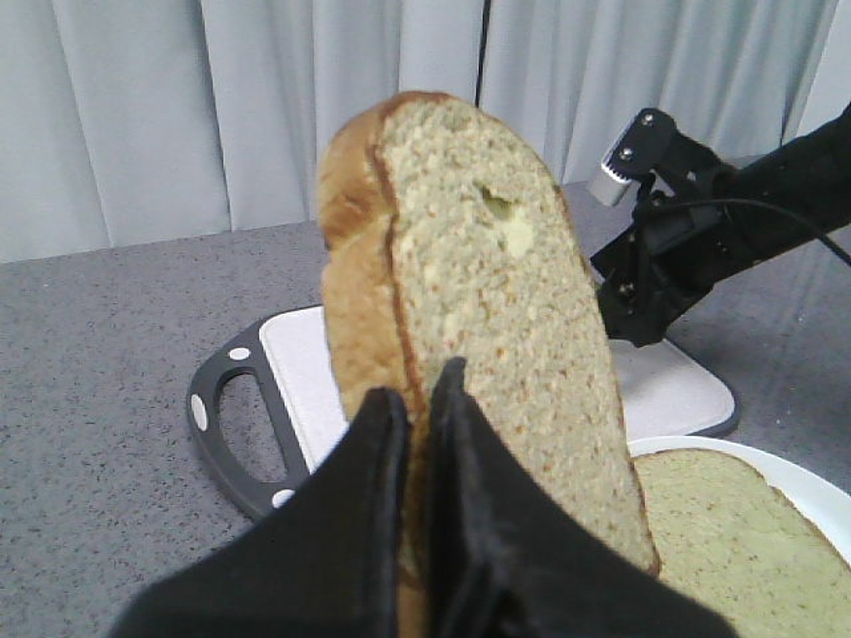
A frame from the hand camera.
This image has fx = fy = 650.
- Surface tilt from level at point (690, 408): 2°
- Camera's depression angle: 33°
